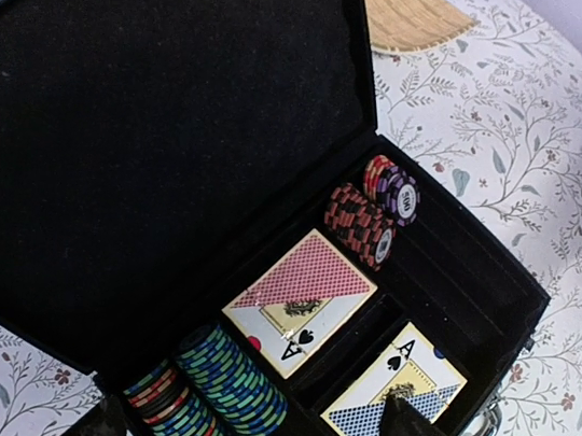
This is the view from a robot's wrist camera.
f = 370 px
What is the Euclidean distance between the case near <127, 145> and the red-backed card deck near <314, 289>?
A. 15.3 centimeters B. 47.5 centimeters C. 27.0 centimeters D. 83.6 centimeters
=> A
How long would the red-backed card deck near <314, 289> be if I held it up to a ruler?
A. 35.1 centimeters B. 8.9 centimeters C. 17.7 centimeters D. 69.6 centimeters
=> B
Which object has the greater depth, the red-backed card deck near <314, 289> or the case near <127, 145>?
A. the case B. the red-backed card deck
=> B
